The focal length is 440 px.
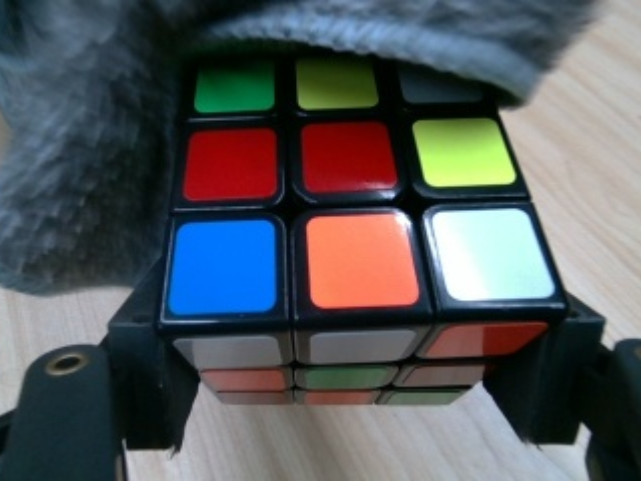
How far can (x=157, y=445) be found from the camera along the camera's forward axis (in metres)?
0.070

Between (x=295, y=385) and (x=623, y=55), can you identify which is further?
(x=623, y=55)

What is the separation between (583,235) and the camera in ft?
0.683

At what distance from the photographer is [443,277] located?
0.066m

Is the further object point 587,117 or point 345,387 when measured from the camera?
point 587,117

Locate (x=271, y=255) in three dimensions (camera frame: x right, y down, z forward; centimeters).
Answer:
(-0.8, 0.2, 6.7)

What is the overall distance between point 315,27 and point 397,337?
0.211 feet

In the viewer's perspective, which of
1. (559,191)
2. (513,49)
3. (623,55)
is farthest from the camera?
(623,55)

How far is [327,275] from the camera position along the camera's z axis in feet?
0.215

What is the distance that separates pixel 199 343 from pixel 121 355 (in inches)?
0.50

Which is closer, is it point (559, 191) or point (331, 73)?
point (331, 73)

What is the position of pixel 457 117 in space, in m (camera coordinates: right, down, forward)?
(0.025, -0.022, 0.080)

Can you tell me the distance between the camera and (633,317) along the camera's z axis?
0.612ft

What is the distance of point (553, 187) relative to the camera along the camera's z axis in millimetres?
223

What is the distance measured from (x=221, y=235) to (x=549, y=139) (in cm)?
22.8

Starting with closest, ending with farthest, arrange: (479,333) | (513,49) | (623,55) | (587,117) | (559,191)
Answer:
(479,333) < (513,49) < (559,191) < (587,117) < (623,55)

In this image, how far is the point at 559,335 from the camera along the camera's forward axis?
0.223 ft

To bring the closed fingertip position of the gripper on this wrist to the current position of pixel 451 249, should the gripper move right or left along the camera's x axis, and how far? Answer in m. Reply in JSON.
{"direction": "right", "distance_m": 0.017}

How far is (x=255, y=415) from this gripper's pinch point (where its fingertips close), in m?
0.078

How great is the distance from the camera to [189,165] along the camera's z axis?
0.075 m

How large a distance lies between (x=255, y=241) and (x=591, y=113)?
0.257m

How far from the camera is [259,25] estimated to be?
0.091 meters

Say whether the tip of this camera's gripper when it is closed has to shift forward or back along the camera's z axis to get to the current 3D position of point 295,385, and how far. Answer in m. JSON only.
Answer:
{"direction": "back", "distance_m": 0.025}

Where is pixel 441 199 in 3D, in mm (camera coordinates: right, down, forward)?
(20, -7, 72)

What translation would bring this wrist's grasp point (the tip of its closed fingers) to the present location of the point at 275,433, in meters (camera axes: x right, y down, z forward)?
(-0.019, 0.062, 0.044)

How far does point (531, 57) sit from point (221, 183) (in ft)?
0.219
